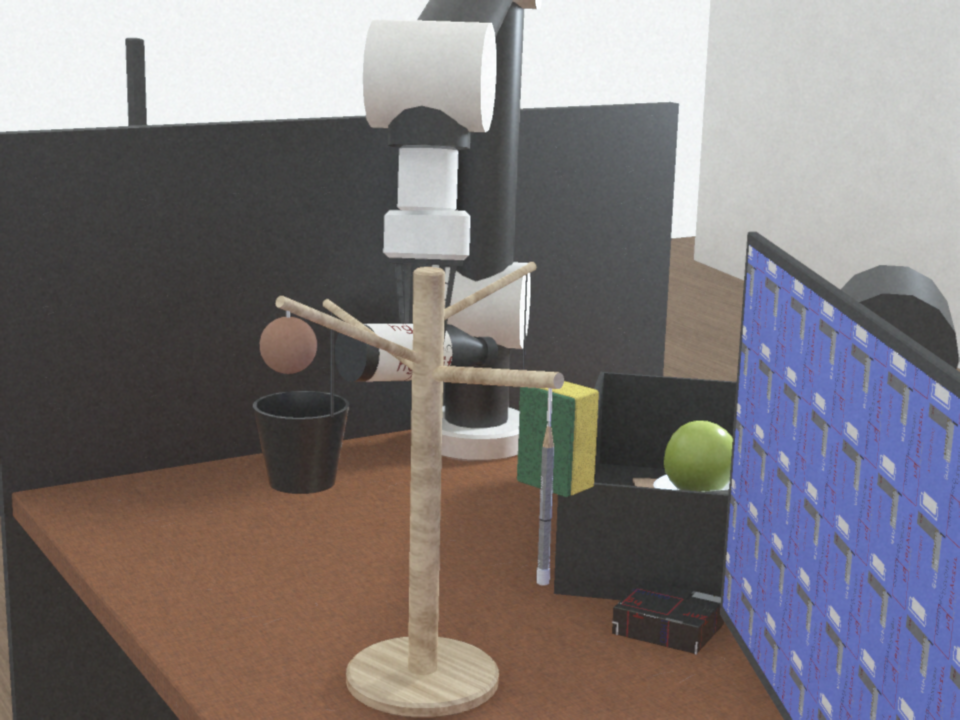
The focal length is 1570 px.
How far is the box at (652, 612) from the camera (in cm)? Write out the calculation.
Real span ~ 10.1 cm
Endpoints: (616, 604), (719, 628)
Span in pixels = sqrt((719 - 616)**2 + (628 - 604)**2) = 106 px
Depth = focal length * real span / span in pixels = 1570 * 10.1 / 106 = 149.6 cm
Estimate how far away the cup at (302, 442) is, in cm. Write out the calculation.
Real span ~ 7.3 cm
Endpoints: (260, 442), (342, 442)
Span in pixels = 342 - 260 = 82 px
Depth = focal length * real span / span in pixels = 1570 * 7.3 / 82 = 139.8 cm
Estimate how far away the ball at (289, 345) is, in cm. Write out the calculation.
Real span ~ 4.1 cm
Endpoints: (260, 345), (316, 345)
Span in pixels = 316 - 260 = 56 px
Depth = focal length * real span / span in pixels = 1570 * 4.1 / 56 = 114.9 cm
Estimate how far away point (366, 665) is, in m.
1.385
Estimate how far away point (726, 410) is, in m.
1.903
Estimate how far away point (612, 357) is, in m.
2.212
